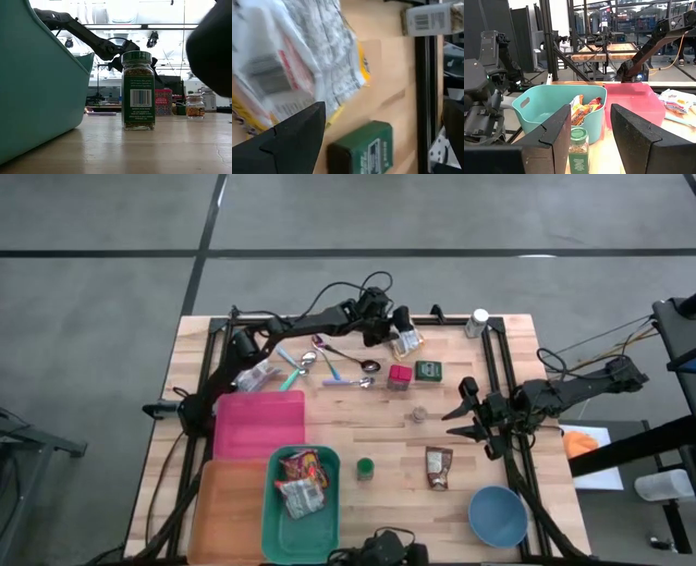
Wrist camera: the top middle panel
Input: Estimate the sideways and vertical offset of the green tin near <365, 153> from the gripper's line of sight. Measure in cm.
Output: 1.2 left, 9.3 down
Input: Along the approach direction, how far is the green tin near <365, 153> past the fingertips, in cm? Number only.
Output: 7.2
